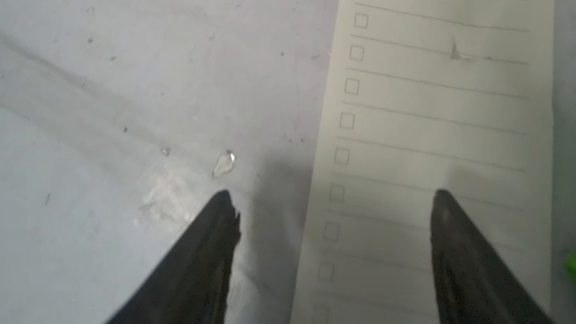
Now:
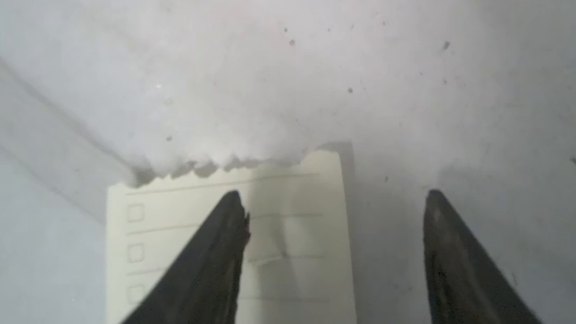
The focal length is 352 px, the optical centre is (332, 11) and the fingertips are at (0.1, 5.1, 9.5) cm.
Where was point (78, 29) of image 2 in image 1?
out of view
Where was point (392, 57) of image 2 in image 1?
out of view
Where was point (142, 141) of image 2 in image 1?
[65, 45]
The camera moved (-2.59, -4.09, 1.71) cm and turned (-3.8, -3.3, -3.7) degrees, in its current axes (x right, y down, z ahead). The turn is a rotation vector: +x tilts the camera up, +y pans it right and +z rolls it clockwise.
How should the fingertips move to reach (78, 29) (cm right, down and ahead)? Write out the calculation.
Same point in image 1: out of view, so can't triangulate
Estimated depth: about 11.8 cm
Right of the camera = (x - centre x) * depth / focal length = (78 - 332) * 11.8 / 352 = -8.5 cm
Down from the camera = (y - centre y) * depth / focal length = (29 - 11) * 11.8 / 352 = 0.6 cm
Offset = (right, down, depth) - fingertips = (-8.5, 0.6, 11.8) - (0.1, 5.1, 9.5) = (-8.6, -4.5, 2.3) cm
Between the fingers? no
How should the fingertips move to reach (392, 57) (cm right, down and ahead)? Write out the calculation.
Same point in image 1: out of view, so can't triangulate
Estimated depth: about 10.9 cm
Right of the camera = (x - centre x) * depth / focal length = (392 - 332) * 10.9 / 352 = 1.9 cm
Down from the camera = (y - centre y) * depth / focal length = (57 - 11) * 10.9 / 352 = 1.4 cm
Offset = (right, down, depth) - fingertips = (1.9, 1.4, 10.9) - (0.1, 5.1, 9.5) = (1.8, -3.7, 1.4) cm
Between the fingers? no
